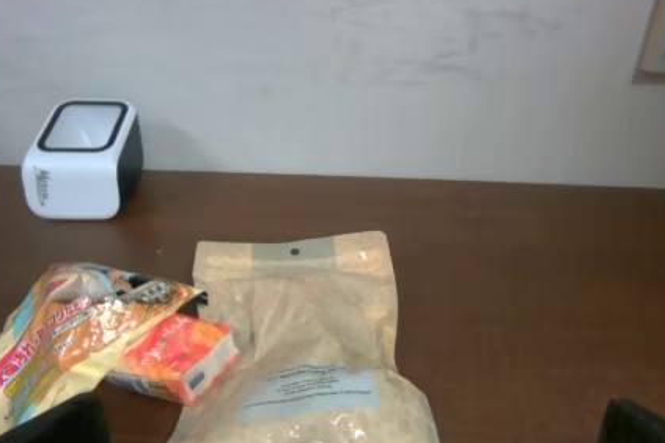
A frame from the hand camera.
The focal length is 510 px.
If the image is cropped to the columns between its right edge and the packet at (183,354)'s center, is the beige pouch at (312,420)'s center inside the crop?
Yes

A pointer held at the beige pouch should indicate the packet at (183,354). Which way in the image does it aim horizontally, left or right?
Left

